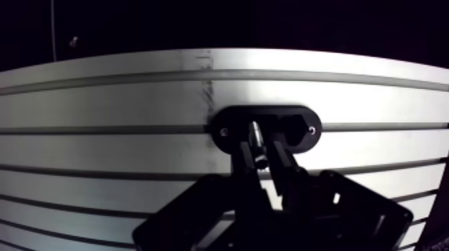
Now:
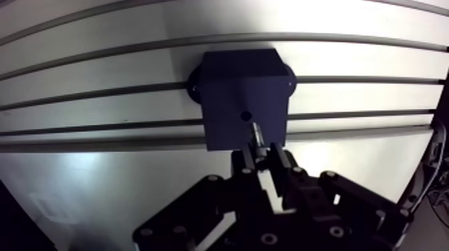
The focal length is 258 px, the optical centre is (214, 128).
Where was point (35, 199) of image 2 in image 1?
out of view
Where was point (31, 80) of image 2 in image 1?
[44, 240]
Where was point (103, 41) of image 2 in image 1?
[115, 236]
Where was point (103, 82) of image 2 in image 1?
out of view
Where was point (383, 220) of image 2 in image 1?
on the gripper
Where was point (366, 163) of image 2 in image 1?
out of view
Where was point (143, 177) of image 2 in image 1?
out of view
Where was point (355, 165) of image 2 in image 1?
out of view
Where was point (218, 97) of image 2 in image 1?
out of view
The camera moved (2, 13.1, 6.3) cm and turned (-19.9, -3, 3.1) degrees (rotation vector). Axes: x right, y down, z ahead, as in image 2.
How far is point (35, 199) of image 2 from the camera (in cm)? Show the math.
In image 1: out of view, so can't triangulate
Depth ≈ 42.0 cm
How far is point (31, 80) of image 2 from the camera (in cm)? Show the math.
In image 1: (44, 240)
Lens distortion: too large to triangulate
Depth ≈ 27.7 cm
